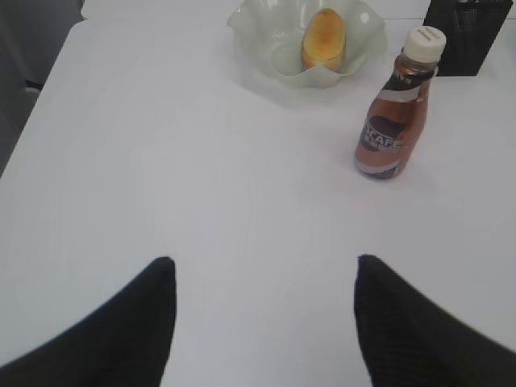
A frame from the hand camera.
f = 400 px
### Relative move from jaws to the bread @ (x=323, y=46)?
3.0 inches right, 2.0 inches up, 16.5 inches forward

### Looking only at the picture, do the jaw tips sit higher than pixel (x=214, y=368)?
yes

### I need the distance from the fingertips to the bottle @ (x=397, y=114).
11.6 inches

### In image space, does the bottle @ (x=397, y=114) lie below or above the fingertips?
above

